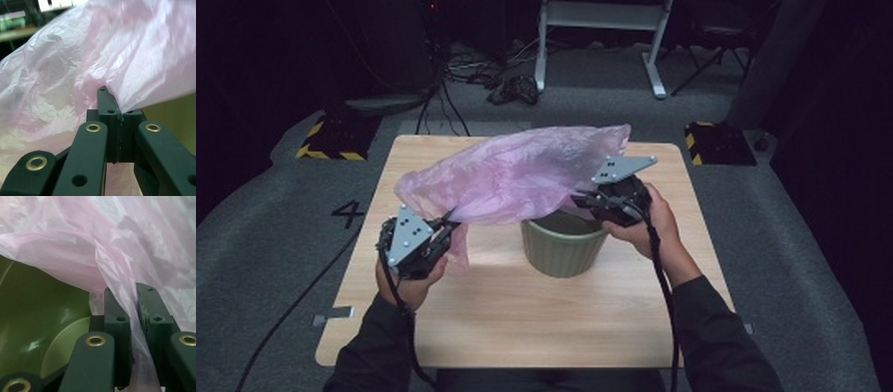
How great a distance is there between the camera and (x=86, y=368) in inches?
2.41

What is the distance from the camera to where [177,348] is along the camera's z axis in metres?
0.069

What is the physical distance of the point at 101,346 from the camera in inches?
2.75

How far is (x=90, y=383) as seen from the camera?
56mm

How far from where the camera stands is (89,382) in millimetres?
56

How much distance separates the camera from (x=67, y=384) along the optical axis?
0.056m

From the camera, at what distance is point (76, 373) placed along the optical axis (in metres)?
0.060

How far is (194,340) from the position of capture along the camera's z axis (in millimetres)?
73
